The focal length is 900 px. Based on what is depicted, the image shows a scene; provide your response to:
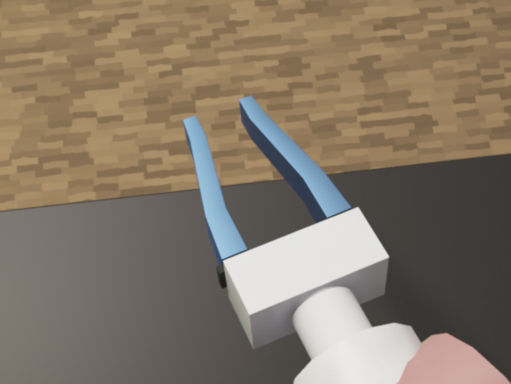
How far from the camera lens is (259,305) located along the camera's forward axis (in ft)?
1.71

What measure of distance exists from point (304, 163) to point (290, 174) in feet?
0.05

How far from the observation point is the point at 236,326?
77.8cm

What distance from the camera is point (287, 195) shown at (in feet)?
2.71

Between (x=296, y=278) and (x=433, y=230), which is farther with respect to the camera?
(x=433, y=230)

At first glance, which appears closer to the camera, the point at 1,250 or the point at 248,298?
the point at 248,298

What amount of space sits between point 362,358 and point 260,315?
0.07 m

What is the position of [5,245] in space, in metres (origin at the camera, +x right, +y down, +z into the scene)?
(-0.223, 0.048, 0.802)

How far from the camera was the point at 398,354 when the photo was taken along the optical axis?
0.48 meters

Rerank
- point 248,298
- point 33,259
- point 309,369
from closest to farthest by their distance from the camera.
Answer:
point 309,369, point 248,298, point 33,259

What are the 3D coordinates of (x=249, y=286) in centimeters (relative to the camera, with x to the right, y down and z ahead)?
(-0.4, 5.5, 52.7)

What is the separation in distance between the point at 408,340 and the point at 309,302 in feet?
0.21

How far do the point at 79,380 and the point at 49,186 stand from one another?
923mm

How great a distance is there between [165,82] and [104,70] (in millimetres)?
121

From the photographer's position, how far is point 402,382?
1.532 ft

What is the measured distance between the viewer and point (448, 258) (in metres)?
0.81

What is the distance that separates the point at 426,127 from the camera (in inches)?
66.91

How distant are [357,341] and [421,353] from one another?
3.5 cm

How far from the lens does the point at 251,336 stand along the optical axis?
0.54m

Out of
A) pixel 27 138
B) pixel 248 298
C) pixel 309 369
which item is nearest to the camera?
pixel 309 369

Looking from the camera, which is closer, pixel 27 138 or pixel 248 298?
pixel 248 298

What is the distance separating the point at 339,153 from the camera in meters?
1.67

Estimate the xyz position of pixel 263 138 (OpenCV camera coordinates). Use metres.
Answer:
(0.005, -0.037, 0.613)
